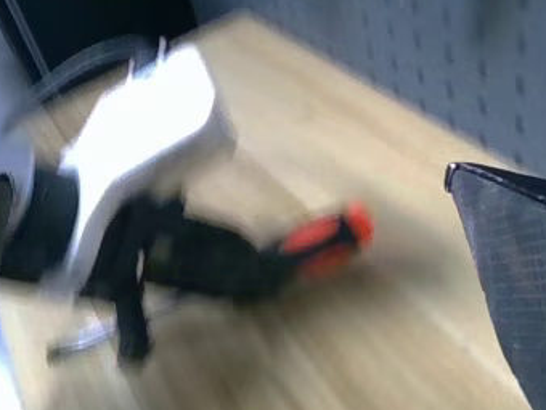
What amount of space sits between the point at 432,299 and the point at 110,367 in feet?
0.561

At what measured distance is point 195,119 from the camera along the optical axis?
0.245 meters

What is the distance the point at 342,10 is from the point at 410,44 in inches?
2.83

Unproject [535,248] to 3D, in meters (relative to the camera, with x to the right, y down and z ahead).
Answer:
(0.033, 0.005, 0.088)

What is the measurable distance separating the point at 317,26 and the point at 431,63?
128 mm

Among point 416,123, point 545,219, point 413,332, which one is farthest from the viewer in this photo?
point 416,123

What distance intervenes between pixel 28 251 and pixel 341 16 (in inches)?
12.05

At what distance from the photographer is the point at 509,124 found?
0.373 meters

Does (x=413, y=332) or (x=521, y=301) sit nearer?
(x=521, y=301)

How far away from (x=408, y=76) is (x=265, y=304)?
18.6 centimetres

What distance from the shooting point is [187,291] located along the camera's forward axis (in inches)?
12.19

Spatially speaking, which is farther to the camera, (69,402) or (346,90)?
(346,90)

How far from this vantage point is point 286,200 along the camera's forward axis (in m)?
0.405

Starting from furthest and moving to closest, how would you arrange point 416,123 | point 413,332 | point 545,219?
point 416,123, point 413,332, point 545,219

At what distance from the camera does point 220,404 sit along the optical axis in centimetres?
31.7

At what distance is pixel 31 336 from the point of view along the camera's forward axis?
1.203 feet

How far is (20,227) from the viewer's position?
0.246 metres

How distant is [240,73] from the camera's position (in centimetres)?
52.7

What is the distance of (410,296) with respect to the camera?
0.340 metres

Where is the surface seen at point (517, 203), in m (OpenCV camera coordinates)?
(0.033, -0.001, 0.092)

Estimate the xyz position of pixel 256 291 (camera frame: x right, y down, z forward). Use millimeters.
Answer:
(-9, 43, 328)

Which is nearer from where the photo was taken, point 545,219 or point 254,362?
point 545,219

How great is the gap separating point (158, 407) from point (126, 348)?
0.043 m
